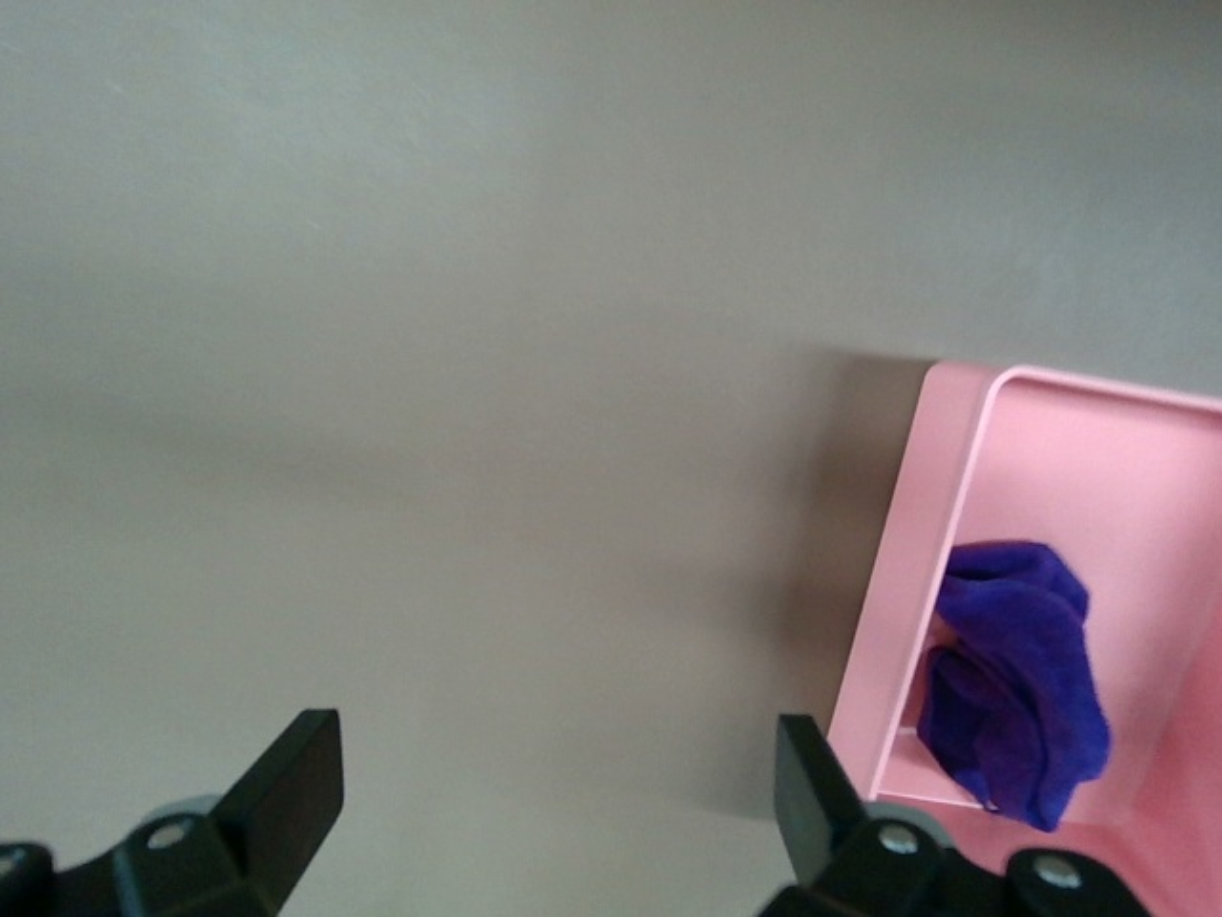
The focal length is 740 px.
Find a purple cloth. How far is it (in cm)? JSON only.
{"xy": [1024, 669], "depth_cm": 42.2}
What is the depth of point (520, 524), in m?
0.473
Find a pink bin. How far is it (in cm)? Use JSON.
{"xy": [917, 575], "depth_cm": 39.8}
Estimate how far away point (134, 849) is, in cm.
10.2
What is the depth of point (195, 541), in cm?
48.1
